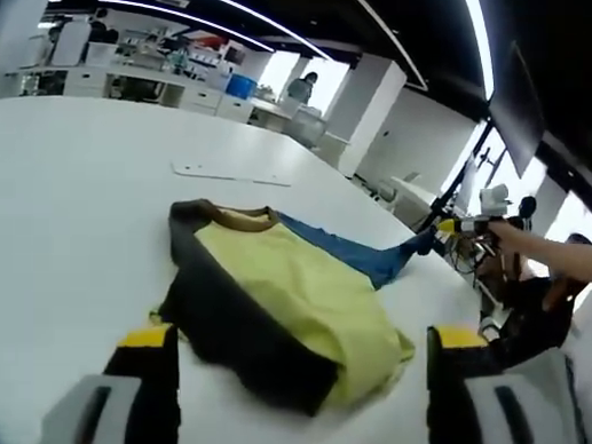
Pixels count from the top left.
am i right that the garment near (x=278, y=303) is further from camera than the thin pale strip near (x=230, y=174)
No.

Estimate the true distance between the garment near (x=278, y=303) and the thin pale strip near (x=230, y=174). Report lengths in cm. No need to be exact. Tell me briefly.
approx 37 centimetres

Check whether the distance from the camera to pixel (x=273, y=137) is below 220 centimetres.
Yes.

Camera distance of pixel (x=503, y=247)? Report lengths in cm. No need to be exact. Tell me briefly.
That's 40 centimetres.

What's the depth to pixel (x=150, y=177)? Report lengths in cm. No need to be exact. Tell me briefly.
Close to 35 centimetres.

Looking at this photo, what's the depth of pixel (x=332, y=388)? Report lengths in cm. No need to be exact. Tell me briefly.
It's about 16 centimetres away.

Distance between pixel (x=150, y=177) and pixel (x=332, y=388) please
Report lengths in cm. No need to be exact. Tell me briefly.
Looks like 40 centimetres.

